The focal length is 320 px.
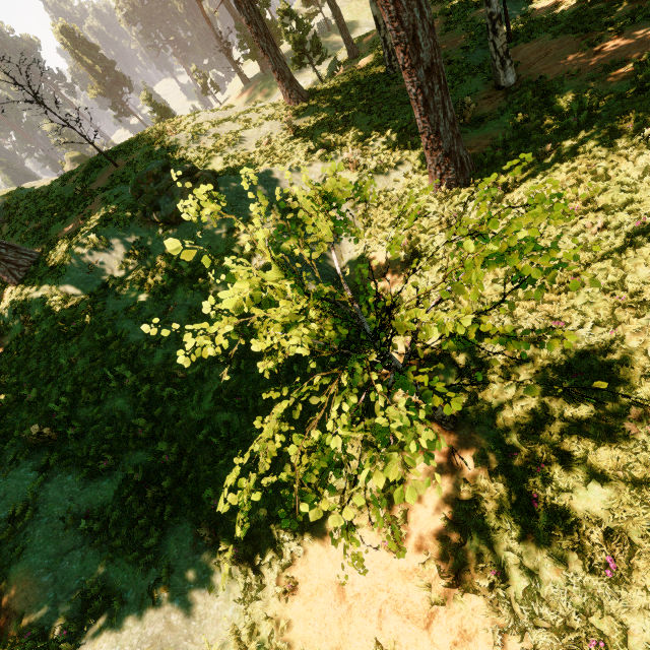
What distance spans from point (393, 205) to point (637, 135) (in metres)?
6.03

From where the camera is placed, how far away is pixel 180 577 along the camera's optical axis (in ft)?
20.4

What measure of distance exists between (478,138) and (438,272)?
5.77 m

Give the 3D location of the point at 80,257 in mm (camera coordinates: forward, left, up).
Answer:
(12328, 9265, 2562)

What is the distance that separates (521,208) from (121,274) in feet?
43.0

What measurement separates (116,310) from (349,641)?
10778 mm

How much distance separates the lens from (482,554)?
193 inches

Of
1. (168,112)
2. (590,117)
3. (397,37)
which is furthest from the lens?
(168,112)

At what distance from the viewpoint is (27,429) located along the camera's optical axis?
8594mm

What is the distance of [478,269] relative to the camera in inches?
104

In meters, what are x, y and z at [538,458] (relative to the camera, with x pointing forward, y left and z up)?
(5.12, -3.37, -2.11)

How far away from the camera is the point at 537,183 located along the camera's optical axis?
8.30 m

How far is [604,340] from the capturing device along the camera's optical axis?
5637 mm

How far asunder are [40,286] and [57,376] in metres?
4.95

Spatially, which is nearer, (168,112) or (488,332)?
(488,332)

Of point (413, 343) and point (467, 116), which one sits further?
point (467, 116)

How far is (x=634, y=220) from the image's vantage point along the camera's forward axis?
6359mm

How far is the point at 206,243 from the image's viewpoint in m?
11.5

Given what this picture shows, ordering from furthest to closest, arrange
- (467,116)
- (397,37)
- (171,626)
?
(467,116)
(397,37)
(171,626)

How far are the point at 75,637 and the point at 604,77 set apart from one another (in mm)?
17907

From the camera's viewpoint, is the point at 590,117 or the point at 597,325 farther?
the point at 590,117

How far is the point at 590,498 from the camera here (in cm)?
464

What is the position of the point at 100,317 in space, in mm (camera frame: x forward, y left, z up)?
(10570, 7317, 248)
